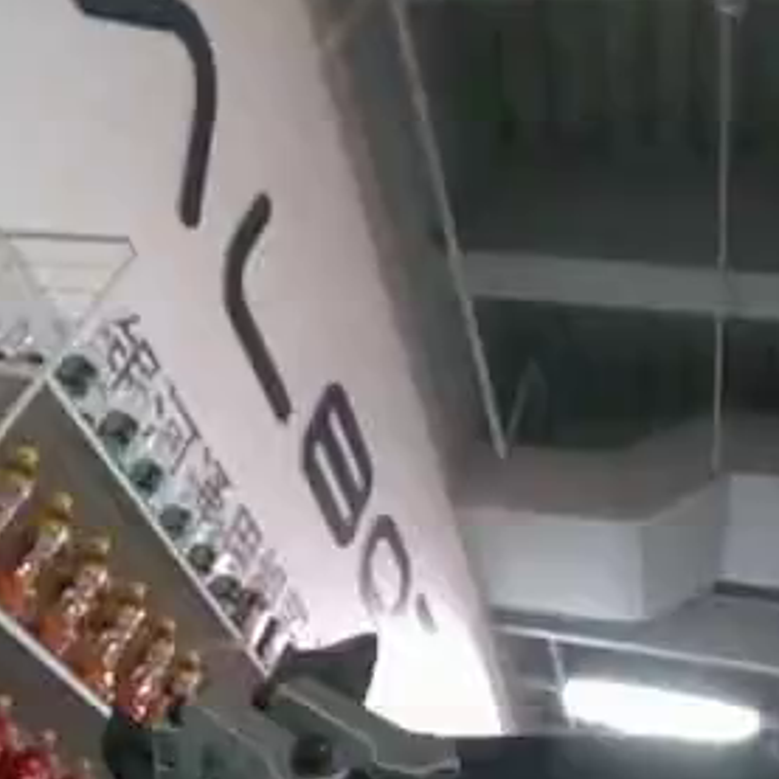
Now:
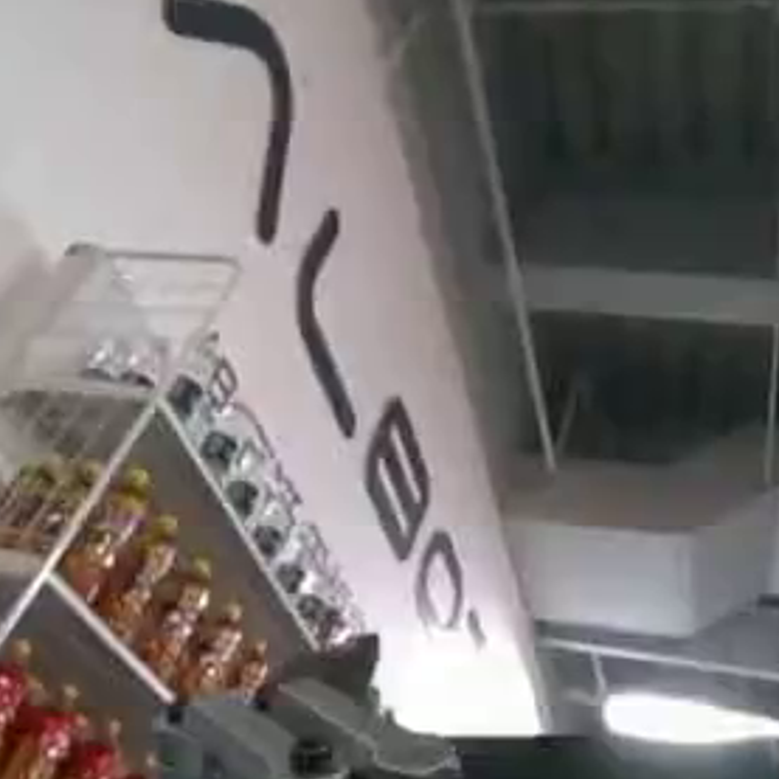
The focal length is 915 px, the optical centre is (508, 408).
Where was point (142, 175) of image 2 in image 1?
[49, 155]
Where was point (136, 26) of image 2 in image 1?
[45, 8]
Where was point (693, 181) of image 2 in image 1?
[640, 170]
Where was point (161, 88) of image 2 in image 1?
[70, 68]
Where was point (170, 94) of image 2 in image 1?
[80, 74]
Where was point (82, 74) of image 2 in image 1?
out of view
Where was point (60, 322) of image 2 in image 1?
out of view
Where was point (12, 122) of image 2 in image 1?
out of view
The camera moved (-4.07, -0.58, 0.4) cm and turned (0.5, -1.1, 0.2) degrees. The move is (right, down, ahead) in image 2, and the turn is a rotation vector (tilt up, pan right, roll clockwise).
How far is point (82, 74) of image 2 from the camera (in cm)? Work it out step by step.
In image 1: out of view, so can't triangulate
Depth by eye ≈ 44.3 cm
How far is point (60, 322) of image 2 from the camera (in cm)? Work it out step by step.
In image 1: out of view, so can't triangulate
Depth by eye ≈ 42.3 cm
